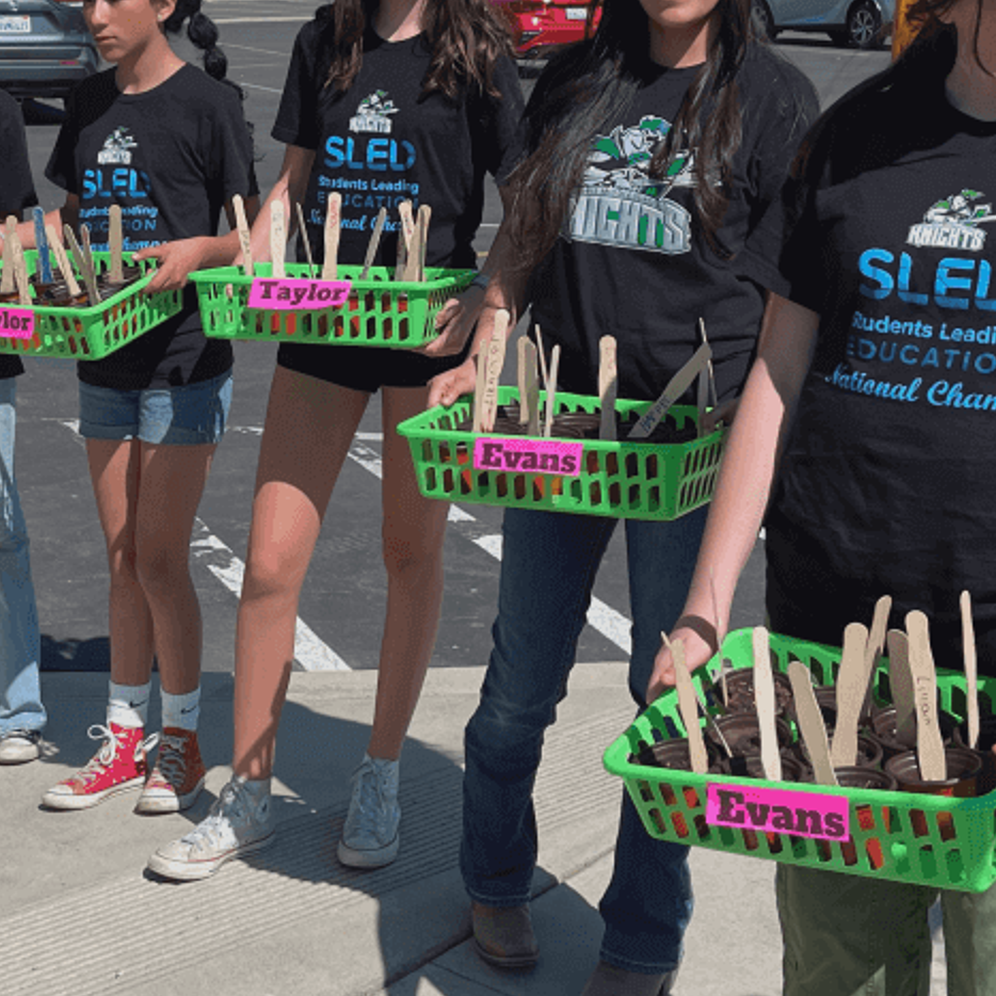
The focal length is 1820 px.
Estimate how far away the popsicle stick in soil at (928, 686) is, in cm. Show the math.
Edge pixels: (916, 611), (933, 782)
Actual span: about 21.4 cm
Apparent span = sqrt((933 - 916)^2 + (782 - 611)^2) = 172 px
Distance = focal length * actual span / apparent span = 1820 * 21.4 / 172 = 226.4 cm
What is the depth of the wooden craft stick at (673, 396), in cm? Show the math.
Edge pixels: (709, 347), (631, 441)
Actual span: about 20.0 cm
Apparent span = sqrt((709 - 631)^2 + (441 - 347)^2) = 122 px
Distance = focal length * actual span / apparent span = 1820 * 20.0 / 122 = 298.4 cm
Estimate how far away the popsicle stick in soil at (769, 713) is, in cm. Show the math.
Edge pixels: (759, 626), (773, 782)
Actual span: about 20.1 cm
Apparent span = sqrt((773 - 759)^2 + (782 - 626)^2) = 157 px
Distance = focal length * actual span / apparent span = 1820 * 20.1 / 157 = 233.0 cm
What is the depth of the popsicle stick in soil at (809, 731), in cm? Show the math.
Edge pixels: (793, 660), (828, 786)
Actual span: about 16.7 cm
Apparent span = sqrt((828 - 793)^2 + (786 - 660)^2) = 131 px
Distance = focal length * actual span / apparent span = 1820 * 16.7 / 131 = 232.0 cm
